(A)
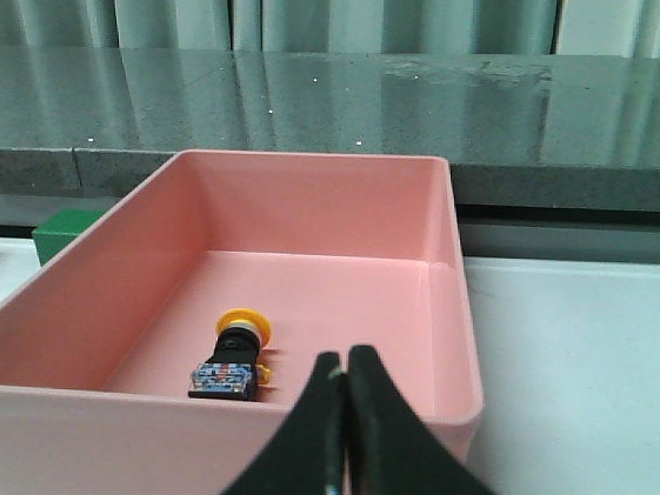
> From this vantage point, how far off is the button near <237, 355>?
Relative to the camera, the button near <237, 355> sits at a depth of 15 in.
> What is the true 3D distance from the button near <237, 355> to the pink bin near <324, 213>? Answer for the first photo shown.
The actual distance between the button near <237, 355> and the pink bin near <324, 213> is close to 8 in.
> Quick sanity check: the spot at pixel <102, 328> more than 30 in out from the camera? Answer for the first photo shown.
No.
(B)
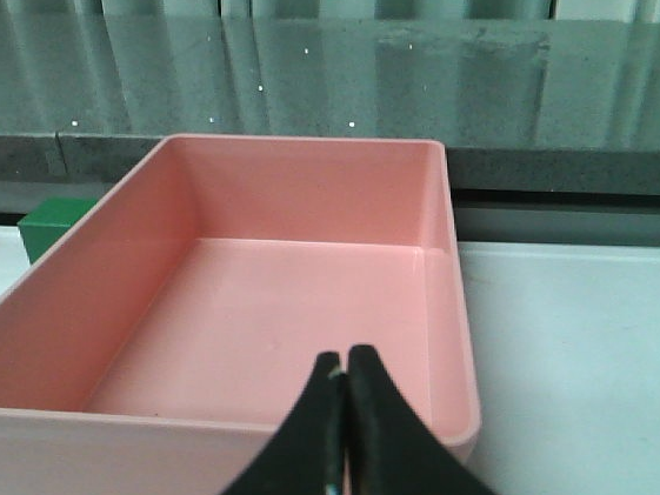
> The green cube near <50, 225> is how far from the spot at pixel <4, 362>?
The direct distance between the spot at pixel <4, 362> and the green cube near <50, 225> works out to 8 in.
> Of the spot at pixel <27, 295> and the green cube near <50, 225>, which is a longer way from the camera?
Comparing how far the spot at pixel <27, 295> and the green cube near <50, 225> are from the camera, the farther is the green cube near <50, 225>.
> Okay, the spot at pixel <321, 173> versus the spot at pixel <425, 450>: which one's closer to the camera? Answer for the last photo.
Of the two, the spot at pixel <321, 173> and the spot at pixel <425, 450>, the one nearest the camera is the spot at pixel <425, 450>.
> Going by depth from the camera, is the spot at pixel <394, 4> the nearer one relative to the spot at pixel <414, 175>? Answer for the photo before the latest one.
No.
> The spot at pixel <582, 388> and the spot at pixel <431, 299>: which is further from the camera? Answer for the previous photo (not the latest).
Comparing the spot at pixel <582, 388> with the spot at pixel <431, 299>, the object at greater depth is the spot at pixel <431, 299>.
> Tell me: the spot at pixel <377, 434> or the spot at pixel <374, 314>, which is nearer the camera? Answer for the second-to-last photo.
Of the spot at pixel <377, 434> and the spot at pixel <374, 314>, the lower depth value goes to the spot at pixel <377, 434>.
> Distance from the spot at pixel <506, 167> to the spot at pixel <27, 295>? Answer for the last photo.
The straight-line distance between the spot at pixel <27, 295> and the spot at pixel <506, 167> is 15 in.
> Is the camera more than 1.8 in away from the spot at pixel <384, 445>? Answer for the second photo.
Yes.
